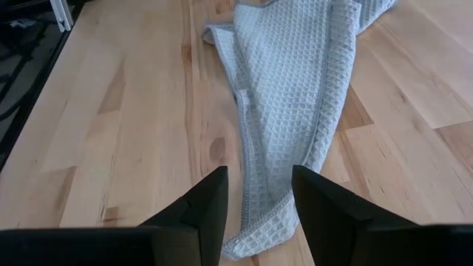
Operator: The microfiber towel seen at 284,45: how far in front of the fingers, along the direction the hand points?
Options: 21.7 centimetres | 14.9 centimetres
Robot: 21.7 centimetres
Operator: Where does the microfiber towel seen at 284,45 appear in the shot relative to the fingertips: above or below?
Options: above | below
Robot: above
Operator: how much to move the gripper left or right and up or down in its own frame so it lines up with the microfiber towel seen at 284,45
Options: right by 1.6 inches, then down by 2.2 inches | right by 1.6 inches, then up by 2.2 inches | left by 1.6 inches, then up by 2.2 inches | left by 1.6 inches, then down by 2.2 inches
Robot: right by 1.6 inches, then up by 2.2 inches
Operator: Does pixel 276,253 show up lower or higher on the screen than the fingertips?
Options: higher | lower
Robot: lower
